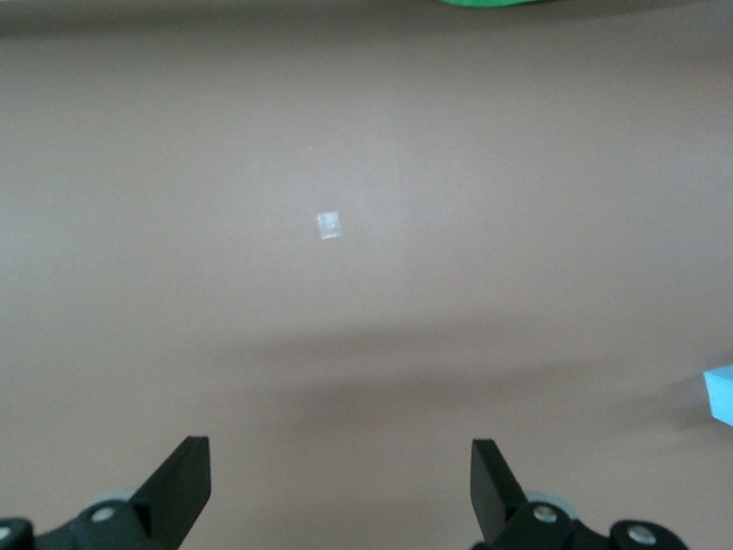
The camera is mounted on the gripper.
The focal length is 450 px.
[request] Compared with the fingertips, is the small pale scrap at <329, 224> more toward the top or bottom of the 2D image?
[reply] top
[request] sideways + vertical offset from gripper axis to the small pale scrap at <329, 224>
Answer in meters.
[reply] left by 0.039 meters and up by 0.096 meters
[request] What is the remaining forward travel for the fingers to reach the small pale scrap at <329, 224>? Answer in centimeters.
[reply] approx. 37.6 centimeters
